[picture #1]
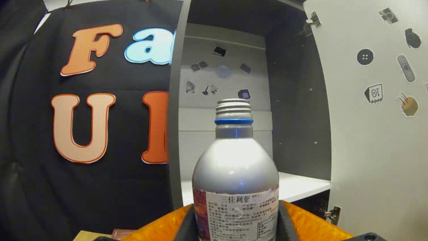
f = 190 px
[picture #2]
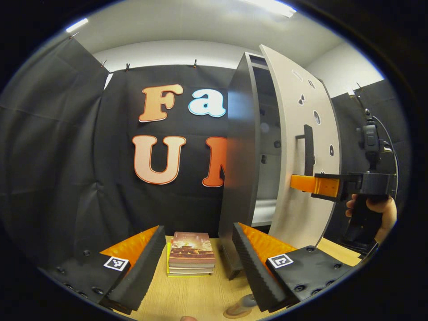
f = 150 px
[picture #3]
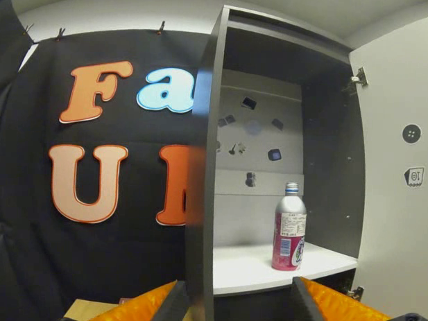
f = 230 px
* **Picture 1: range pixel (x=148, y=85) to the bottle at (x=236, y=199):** 66.0 cm
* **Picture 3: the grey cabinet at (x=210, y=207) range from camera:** 31.2 cm
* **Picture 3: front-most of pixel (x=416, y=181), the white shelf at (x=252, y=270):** pixel (x=416, y=181)
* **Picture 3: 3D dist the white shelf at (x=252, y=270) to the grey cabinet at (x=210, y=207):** 18.6 cm
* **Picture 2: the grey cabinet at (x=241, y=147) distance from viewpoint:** 45.4 cm
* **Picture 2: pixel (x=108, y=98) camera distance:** 68.4 cm
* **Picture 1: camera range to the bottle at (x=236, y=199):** 9.2 cm
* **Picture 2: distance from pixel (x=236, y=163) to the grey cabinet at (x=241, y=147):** 7.8 cm
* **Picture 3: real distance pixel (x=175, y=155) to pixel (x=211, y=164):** 41.7 cm
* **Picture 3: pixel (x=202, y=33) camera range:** 89.8 cm
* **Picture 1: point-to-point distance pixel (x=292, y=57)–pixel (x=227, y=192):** 54.0 cm
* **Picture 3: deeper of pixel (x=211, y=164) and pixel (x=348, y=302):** pixel (x=211, y=164)
